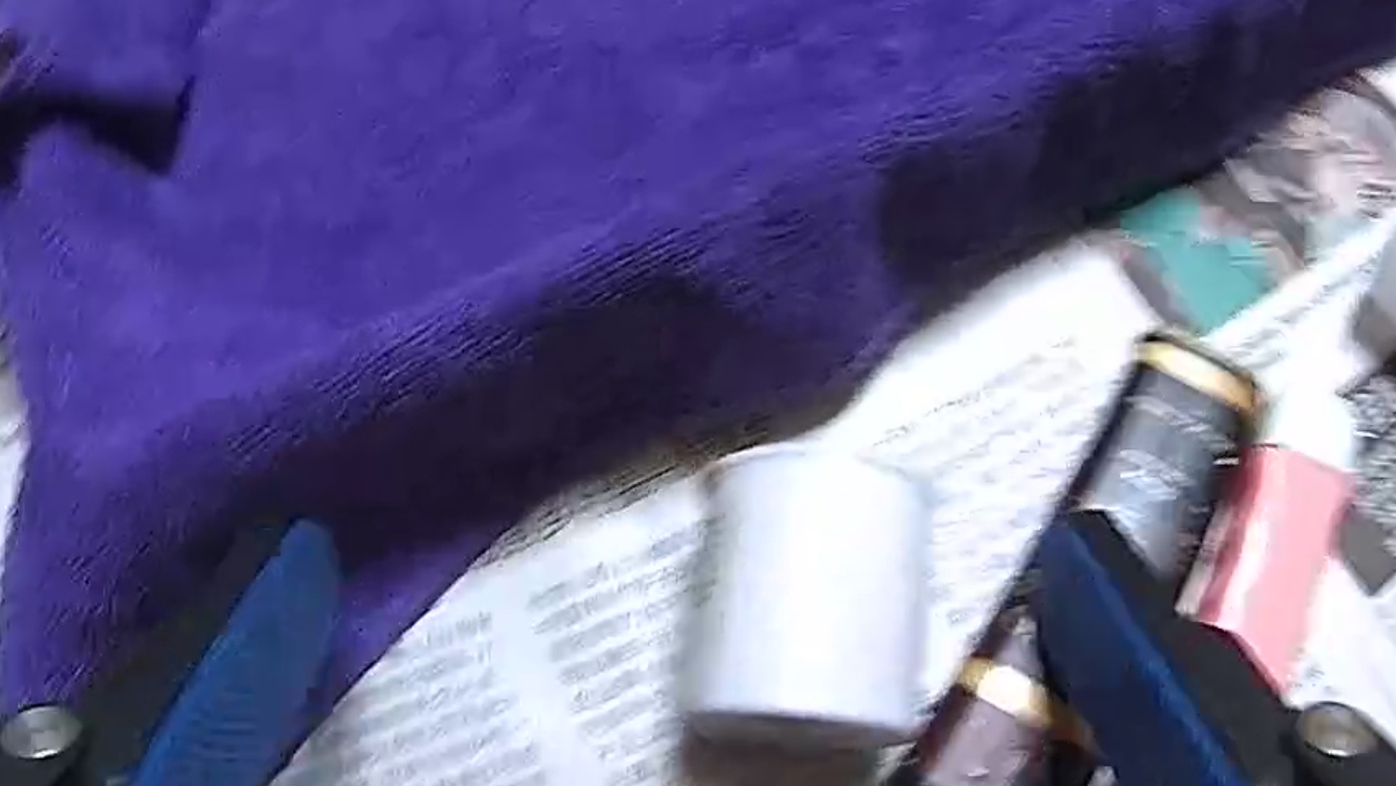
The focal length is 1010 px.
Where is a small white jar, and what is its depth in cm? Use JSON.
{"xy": [814, 616], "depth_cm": 10.3}
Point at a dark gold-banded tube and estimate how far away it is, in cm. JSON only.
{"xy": [1167, 443], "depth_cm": 12.8}
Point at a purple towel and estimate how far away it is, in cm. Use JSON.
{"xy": [620, 33], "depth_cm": 19.7}
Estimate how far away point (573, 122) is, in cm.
18.3
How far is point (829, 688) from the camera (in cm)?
9.9
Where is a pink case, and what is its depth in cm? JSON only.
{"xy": [1273, 542], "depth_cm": 11.5}
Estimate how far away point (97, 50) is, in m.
0.169
